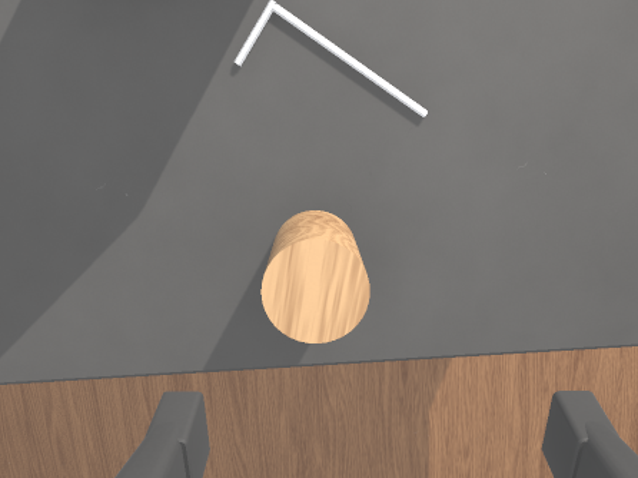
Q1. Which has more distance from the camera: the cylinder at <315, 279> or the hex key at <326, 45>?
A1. the hex key

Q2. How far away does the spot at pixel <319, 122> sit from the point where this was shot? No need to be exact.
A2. 25cm

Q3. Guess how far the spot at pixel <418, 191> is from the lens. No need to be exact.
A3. 25cm

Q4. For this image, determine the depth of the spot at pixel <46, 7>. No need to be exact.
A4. 24cm

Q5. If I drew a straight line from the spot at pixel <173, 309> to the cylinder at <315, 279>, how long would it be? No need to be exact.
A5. 9cm

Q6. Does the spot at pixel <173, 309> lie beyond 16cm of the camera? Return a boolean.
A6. true

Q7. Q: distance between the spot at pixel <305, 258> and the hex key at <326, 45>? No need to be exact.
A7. 9cm

